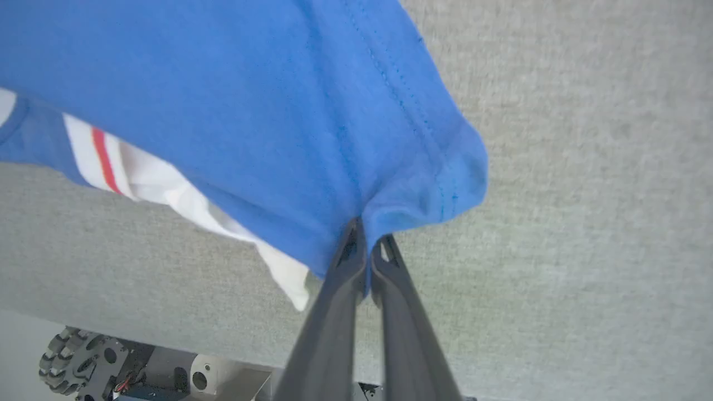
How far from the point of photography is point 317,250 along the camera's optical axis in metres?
0.108

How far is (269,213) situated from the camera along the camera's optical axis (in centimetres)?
11.0

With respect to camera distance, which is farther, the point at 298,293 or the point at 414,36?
the point at 298,293

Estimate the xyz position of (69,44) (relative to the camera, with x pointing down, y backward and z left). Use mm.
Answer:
(-60, -100, 112)

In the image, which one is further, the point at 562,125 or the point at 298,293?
the point at 298,293

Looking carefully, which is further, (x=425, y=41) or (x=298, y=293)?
(x=298, y=293)

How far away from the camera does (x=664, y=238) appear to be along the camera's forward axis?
0.098 m

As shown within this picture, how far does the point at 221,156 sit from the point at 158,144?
2.6cm

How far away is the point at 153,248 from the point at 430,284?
134 mm

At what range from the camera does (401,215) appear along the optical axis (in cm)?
9.9

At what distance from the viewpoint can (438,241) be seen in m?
0.110

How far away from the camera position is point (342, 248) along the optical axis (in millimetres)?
89

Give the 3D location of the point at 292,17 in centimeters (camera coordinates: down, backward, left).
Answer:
(-6.2, -9.3, 2.2)

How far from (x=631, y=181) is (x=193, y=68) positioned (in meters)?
0.168

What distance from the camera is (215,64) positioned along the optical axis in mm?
101

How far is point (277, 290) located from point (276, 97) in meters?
0.085

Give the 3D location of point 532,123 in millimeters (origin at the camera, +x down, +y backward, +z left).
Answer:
(-27, -98, -63)

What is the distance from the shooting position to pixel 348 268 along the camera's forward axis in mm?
80

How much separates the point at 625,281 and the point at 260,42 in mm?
166

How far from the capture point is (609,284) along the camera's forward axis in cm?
10.5

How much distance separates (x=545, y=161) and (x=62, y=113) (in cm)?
19.4
